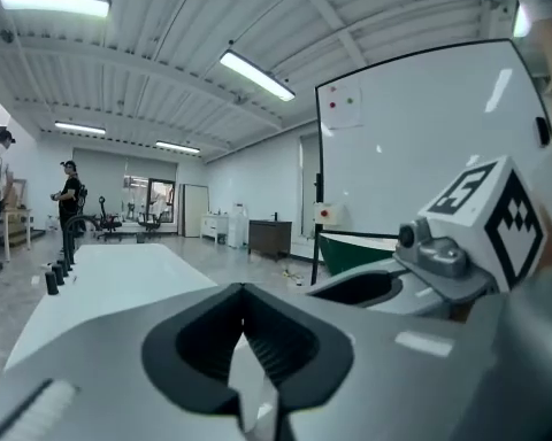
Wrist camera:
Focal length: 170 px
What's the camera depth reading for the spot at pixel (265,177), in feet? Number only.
13.1
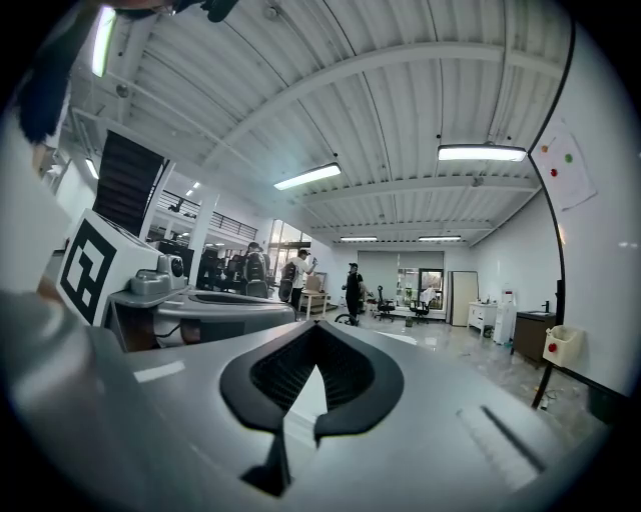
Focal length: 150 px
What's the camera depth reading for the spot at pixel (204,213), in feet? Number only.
7.3
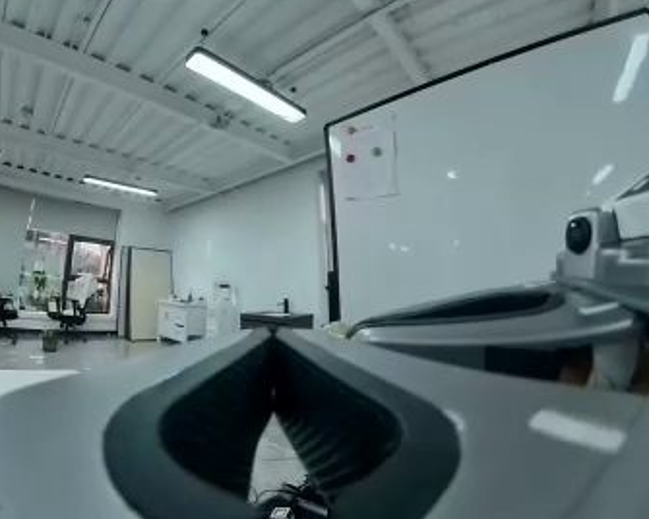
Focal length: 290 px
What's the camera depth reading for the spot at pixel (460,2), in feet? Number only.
4.9
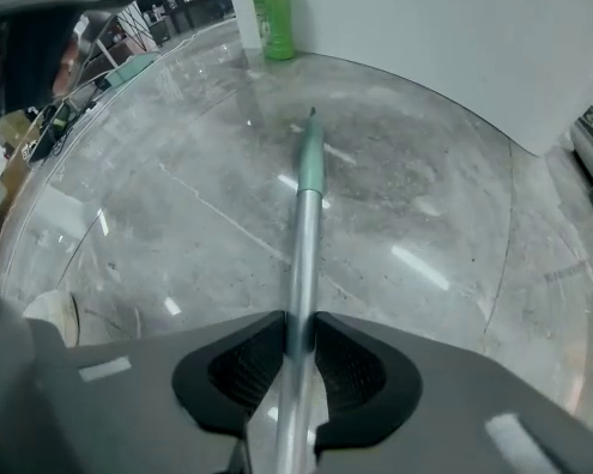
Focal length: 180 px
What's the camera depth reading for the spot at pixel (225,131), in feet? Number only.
0.6
